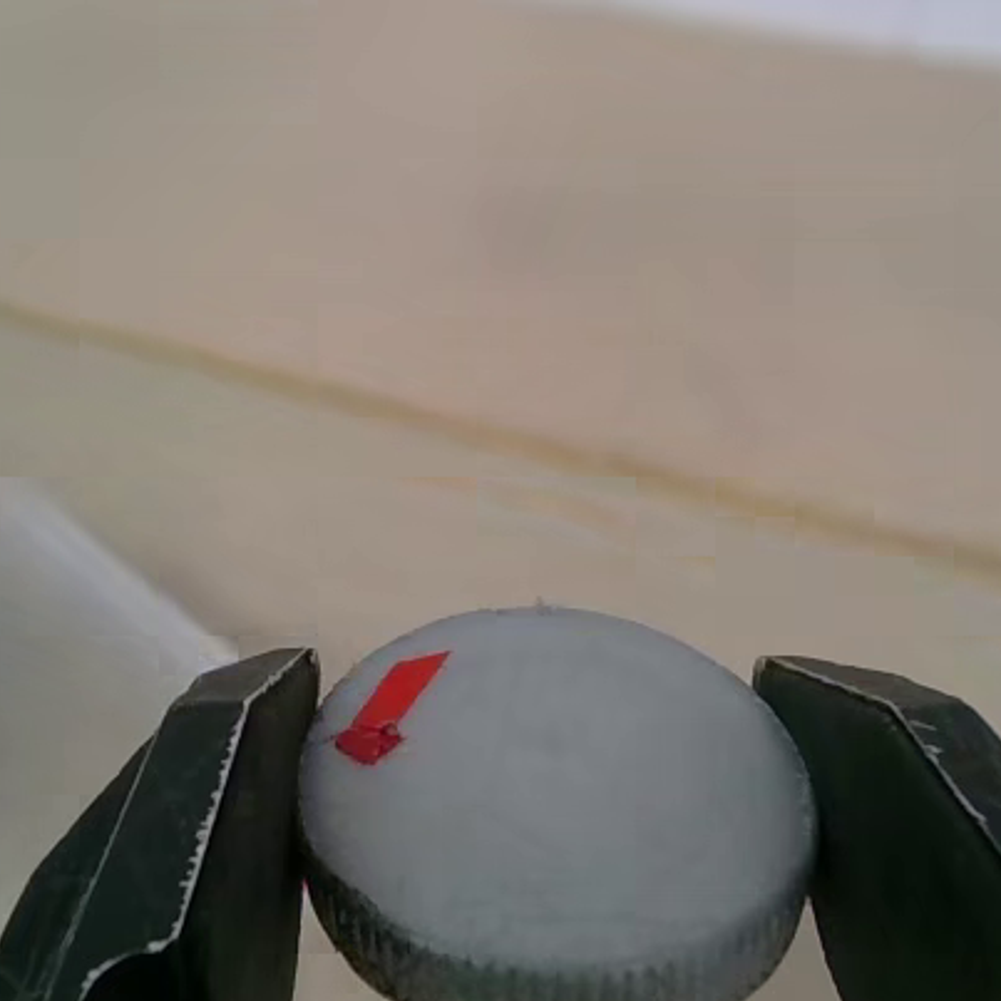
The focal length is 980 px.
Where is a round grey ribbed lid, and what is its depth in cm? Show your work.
Position in the image: (557, 823)
Edge pixels: (300, 788), (812, 874)
Span in pixels = sqrt((812 - 300)^2 + (874 - 788)^2) = 519 px
Real span: about 4.4 cm
Depth = focal length * real span / span in pixels = 980 * 4.4 / 519 = 8.3 cm
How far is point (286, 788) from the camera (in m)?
0.09
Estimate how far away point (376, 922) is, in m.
0.07
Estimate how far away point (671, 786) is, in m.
0.08
